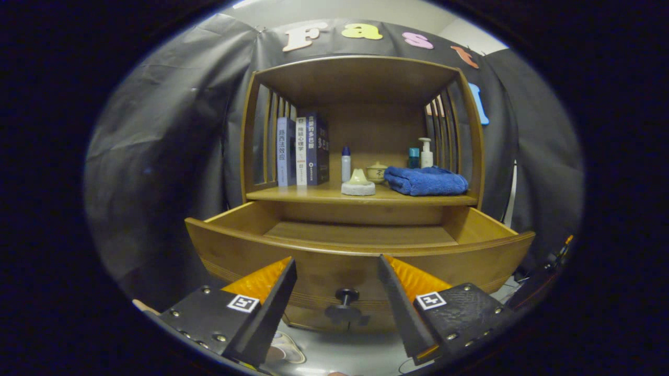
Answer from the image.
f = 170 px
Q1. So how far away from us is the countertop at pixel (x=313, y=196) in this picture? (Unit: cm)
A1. The depth is 35.2 centimeters.

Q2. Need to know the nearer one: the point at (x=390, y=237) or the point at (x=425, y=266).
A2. the point at (x=425, y=266)

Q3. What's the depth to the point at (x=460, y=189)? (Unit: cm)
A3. The depth is 31.8 centimeters.

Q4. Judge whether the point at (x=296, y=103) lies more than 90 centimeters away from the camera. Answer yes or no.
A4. No.

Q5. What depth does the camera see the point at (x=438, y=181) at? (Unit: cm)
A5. 32.1 centimeters.

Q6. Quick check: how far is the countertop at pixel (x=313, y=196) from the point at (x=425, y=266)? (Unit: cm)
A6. About 26.5 centimeters apart.

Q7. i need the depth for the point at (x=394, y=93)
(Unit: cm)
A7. It's about 46.8 centimeters away.

